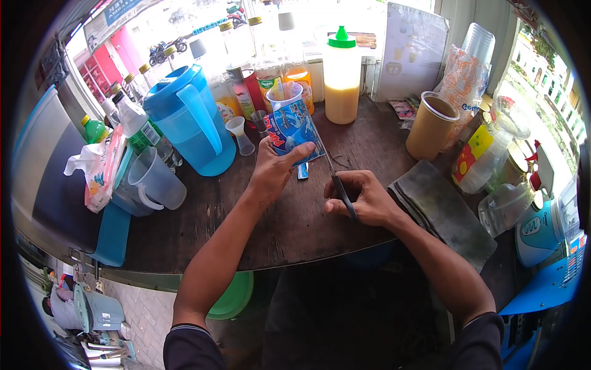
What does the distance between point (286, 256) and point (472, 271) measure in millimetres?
316

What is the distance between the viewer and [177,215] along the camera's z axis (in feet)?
1.21

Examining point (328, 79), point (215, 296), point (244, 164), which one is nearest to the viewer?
point (215, 296)

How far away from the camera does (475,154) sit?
0.818ft

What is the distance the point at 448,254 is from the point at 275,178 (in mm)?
292

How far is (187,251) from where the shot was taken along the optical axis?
1.055ft

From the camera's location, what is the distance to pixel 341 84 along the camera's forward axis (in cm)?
35.2

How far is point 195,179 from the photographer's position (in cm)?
41.3

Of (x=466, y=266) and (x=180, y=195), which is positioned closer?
(x=466, y=266)

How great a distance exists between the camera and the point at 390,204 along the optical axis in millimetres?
269

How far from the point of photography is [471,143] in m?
0.26

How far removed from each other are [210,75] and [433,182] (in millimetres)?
538

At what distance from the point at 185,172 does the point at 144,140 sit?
148 millimetres

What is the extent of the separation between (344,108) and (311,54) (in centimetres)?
14.3

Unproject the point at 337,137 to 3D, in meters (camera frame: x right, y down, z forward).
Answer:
(0.082, -0.114, 0.425)

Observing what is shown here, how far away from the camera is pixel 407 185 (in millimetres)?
334

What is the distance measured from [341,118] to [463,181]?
32.1 cm

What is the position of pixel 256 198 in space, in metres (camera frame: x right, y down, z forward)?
(-0.069, 0.017, 0.285)

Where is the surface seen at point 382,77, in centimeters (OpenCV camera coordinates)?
(20.9, -28.5, 40.1)

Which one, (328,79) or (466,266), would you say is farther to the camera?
(328,79)

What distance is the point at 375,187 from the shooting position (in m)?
0.27

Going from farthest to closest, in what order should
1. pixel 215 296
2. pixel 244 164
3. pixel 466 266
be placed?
pixel 244 164 → pixel 215 296 → pixel 466 266
